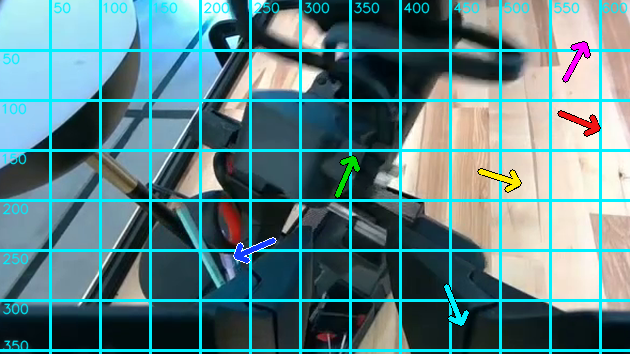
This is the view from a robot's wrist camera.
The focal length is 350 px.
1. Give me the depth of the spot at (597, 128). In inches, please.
15.0 inches
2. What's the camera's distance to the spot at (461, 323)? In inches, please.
2.4 inches
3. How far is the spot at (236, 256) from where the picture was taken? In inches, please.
8.9 inches
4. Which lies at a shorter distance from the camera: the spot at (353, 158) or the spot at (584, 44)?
The spot at (353, 158)
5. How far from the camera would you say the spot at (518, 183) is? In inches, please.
14.4 inches
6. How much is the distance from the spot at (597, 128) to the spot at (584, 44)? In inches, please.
6.2 inches
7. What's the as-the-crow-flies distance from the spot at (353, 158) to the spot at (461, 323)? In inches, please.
2.9 inches
